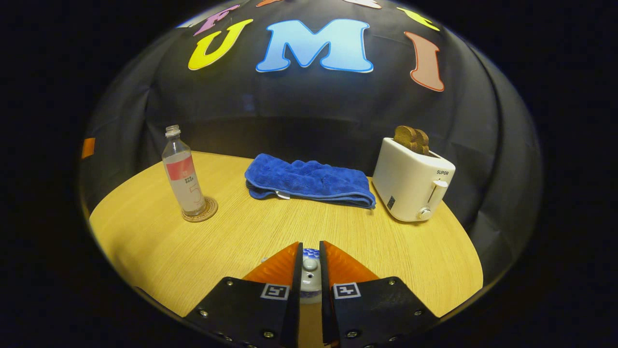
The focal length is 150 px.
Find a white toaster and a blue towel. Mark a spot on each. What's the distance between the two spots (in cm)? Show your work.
White toaster: at (411, 186), depth ≈ 25.4 cm
Blue towel: at (309, 182), depth ≈ 37.3 cm
Gap in the image plane ≈ 19.9 cm
Depth gap = 37.3 - 25.4 = 11.9 cm
Distance = sqrt(gap in the image plane^2 + depth gap^2) = sqrt(19.9^2 + 11.9^2) = 23.2 cm
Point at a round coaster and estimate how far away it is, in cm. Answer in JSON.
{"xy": [210, 208], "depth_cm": 28.2}
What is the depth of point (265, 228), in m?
0.260
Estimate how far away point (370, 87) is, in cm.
35.6
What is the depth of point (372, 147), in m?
0.454
